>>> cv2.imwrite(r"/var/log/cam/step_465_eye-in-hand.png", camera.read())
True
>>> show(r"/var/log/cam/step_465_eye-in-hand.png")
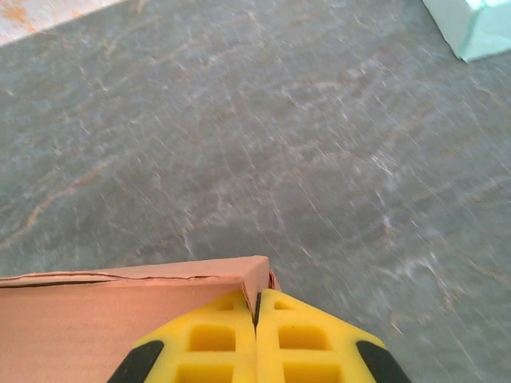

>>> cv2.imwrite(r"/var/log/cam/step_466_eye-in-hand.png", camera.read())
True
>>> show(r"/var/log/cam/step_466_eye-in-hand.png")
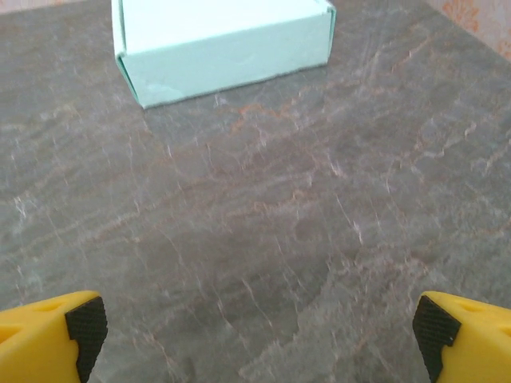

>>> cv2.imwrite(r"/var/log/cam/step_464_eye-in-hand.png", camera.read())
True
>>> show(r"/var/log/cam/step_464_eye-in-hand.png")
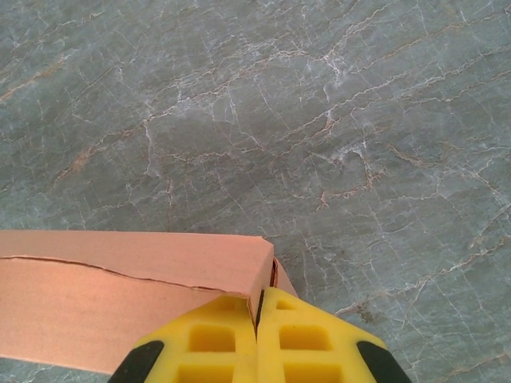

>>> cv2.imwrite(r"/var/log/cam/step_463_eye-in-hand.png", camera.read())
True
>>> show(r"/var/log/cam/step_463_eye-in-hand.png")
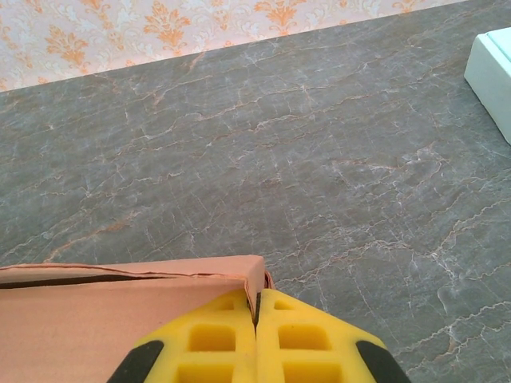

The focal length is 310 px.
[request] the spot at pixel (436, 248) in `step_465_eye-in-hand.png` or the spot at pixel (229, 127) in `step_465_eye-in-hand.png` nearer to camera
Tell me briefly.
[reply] Looks like the spot at pixel (436, 248) in `step_465_eye-in-hand.png`.
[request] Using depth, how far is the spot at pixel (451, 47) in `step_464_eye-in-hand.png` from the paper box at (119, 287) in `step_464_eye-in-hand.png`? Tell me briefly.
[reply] Close to 9.5 inches.
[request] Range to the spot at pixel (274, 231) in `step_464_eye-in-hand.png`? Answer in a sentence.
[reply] The camera is 8.0 inches from the spot at pixel (274, 231) in `step_464_eye-in-hand.png`.
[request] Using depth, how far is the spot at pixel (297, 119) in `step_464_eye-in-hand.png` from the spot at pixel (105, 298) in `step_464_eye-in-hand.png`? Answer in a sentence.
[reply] I get 6.5 inches.
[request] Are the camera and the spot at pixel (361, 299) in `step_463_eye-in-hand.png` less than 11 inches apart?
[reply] Yep
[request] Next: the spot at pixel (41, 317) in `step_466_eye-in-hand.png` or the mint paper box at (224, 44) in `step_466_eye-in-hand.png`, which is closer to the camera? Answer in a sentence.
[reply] The spot at pixel (41, 317) in `step_466_eye-in-hand.png` is the nearer one.
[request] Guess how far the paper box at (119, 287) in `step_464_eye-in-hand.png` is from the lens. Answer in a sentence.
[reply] It's roughly 3.8 inches from the lens.
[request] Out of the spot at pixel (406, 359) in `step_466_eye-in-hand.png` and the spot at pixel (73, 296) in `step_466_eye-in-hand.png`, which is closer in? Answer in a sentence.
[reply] It looks like the spot at pixel (73, 296) in `step_466_eye-in-hand.png` is nearer.
